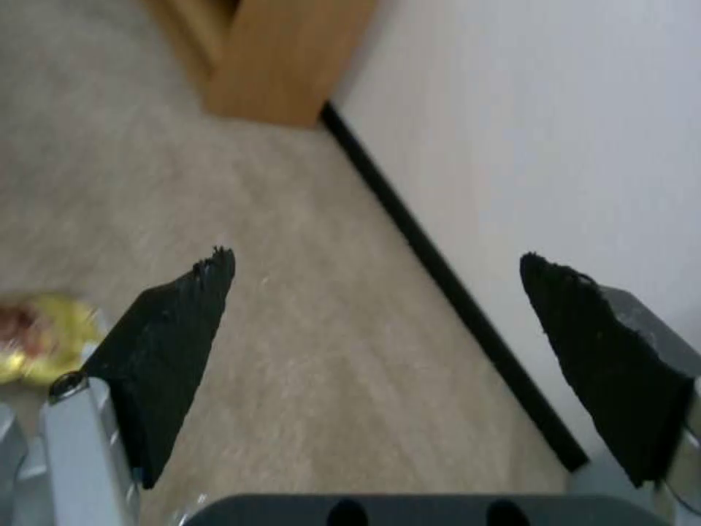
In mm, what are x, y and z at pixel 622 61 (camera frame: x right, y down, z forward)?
(494, -278, 648)

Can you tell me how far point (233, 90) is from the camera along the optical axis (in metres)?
0.619

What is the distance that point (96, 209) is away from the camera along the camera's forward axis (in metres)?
0.383

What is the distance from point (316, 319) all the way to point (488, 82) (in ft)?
1.781

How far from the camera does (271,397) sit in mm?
401

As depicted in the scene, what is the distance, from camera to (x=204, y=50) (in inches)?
23.65

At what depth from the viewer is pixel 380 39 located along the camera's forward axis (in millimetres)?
851

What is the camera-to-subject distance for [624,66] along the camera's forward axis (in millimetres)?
648

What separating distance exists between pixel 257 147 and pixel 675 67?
29.26 inches

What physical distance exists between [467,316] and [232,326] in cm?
58.4

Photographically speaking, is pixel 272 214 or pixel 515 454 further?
pixel 515 454

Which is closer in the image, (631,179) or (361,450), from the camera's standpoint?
(361,450)

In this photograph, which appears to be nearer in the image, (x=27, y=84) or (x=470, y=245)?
(x=27, y=84)

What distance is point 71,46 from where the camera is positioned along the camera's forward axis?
483 millimetres

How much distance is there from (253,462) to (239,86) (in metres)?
0.481

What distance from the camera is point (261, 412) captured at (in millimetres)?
383

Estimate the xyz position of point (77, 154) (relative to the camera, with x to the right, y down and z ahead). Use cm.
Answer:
(-31.3, -9.4, 40.3)
